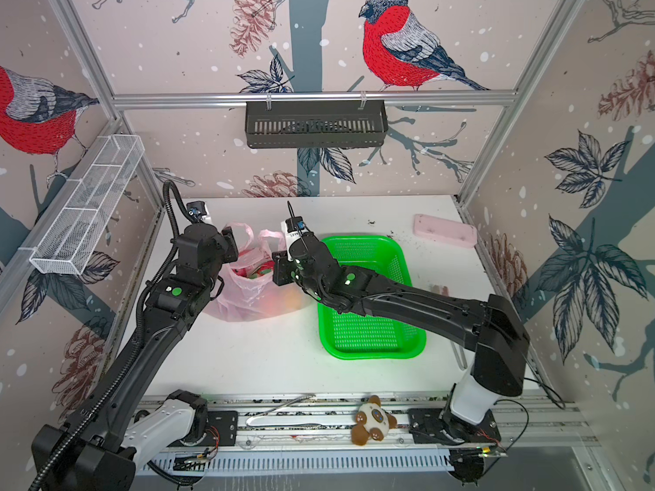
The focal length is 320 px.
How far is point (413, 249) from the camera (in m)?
1.101
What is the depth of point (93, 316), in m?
0.887
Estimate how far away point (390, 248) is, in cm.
98.7
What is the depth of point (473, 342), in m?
0.457
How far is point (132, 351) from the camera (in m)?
0.450
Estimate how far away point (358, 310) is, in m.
0.575
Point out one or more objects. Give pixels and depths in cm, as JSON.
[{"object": "pink rectangular box", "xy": [452, 232], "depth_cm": 110.8}]
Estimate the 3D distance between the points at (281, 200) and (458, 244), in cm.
66.3
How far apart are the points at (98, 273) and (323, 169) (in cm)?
81.5
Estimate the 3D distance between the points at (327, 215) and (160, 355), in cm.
79.0
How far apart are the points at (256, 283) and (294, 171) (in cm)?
54.5
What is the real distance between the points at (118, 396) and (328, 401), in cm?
54.8
